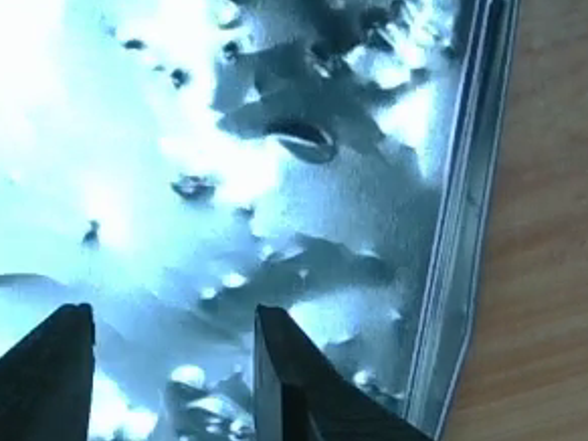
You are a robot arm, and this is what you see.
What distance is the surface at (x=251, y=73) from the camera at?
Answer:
approximately 190 millimetres
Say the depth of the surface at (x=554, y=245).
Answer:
approximately 205 millimetres
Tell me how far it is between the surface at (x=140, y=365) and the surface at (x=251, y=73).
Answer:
approximately 83 millimetres
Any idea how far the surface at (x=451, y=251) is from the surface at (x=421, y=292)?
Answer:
approximately 12 millimetres
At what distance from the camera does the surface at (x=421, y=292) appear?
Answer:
approximately 210 millimetres
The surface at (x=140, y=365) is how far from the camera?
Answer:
approximately 224 millimetres
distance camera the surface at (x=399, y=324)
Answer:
approximately 214 millimetres
